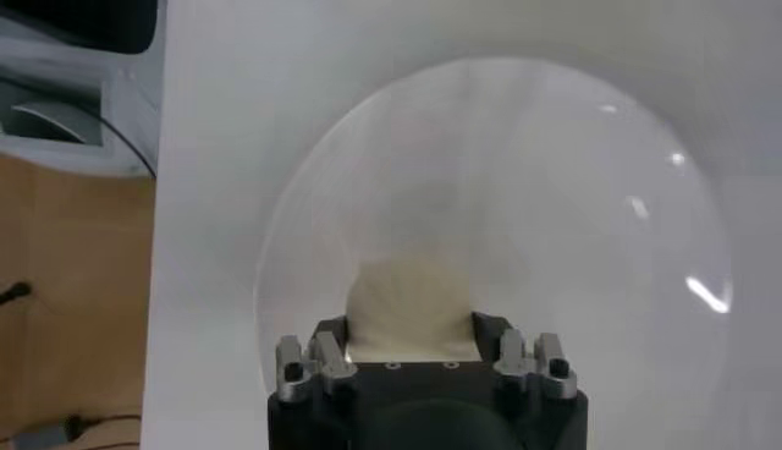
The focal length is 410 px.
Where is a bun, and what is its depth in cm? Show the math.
Location: (409, 306)
Endpoints: (346, 308), (471, 308)
Apparent size = 471 - 346 = 125 px
Real size: about 7.1 cm
Distance = focal length * real size / apparent size = 410 * 7.1 / 125 = 23.3 cm
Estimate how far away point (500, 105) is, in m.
0.255
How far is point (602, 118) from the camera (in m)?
0.259
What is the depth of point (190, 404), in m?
0.260
